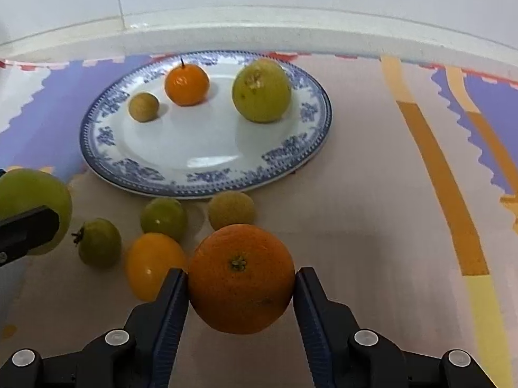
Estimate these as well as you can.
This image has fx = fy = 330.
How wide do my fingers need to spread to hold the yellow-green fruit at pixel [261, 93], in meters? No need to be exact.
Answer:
0.05 m
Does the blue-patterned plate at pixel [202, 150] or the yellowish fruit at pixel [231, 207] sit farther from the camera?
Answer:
the blue-patterned plate
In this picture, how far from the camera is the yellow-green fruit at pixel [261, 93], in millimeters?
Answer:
241 mm
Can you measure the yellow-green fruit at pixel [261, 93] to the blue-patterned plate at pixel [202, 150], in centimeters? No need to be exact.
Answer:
6 cm
